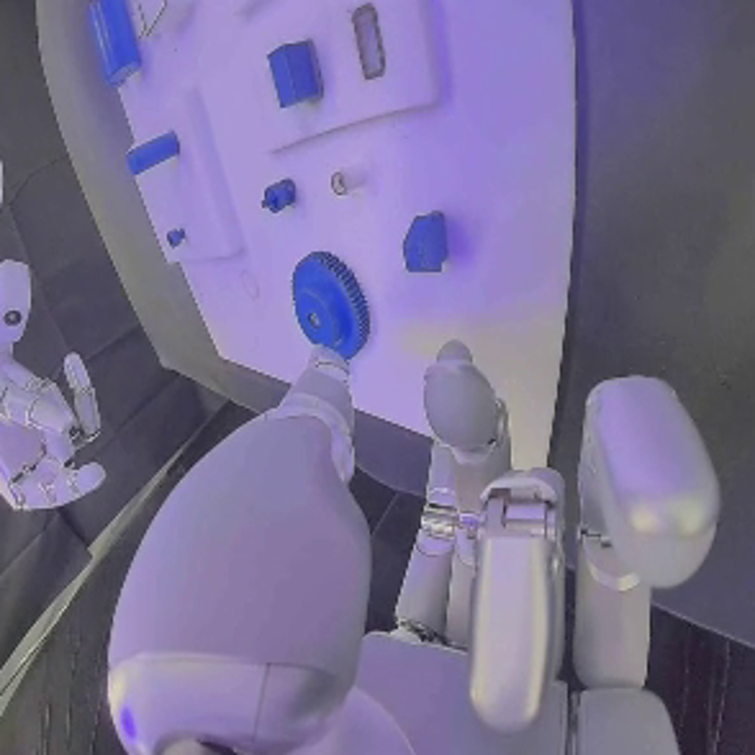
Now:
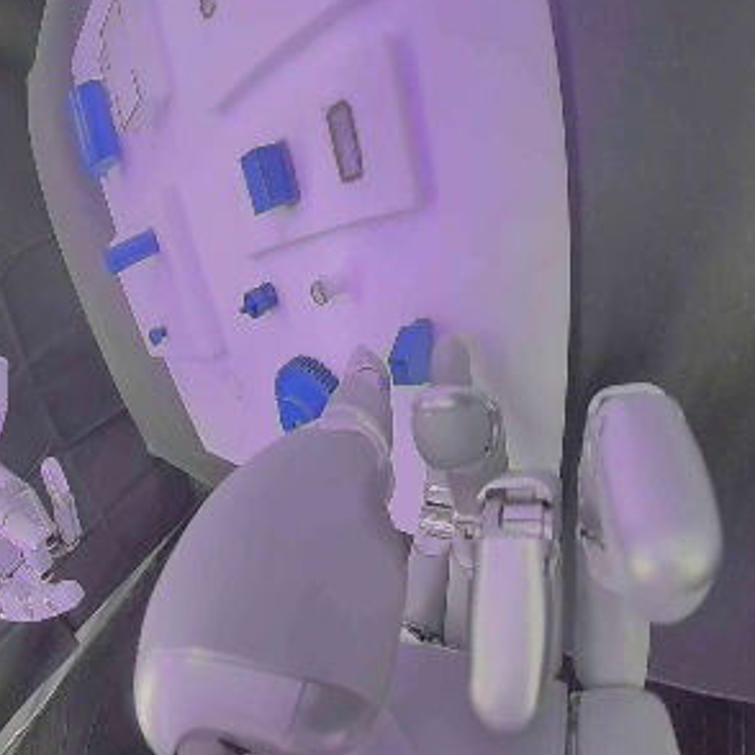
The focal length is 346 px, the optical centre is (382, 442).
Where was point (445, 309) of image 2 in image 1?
[458, 203]
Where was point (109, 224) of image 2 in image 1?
[126, 133]
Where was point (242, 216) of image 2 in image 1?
[266, 111]
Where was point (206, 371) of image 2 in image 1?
[223, 272]
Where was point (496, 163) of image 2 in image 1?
[510, 67]
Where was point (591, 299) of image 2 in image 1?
[597, 202]
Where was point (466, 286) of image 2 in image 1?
[478, 181]
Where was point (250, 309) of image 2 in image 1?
[271, 203]
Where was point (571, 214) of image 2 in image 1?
[579, 120]
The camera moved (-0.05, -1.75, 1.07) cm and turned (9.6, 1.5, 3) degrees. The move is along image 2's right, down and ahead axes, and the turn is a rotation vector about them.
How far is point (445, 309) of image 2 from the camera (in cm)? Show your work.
Same point in image 1: (458, 203)
Lens distortion: too large to triangulate
Estimated depth ≈ 14.1 cm
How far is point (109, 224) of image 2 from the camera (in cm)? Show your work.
Same point in image 1: (126, 133)
Lens distortion: too large to triangulate
Estimated depth ≈ 27.5 cm
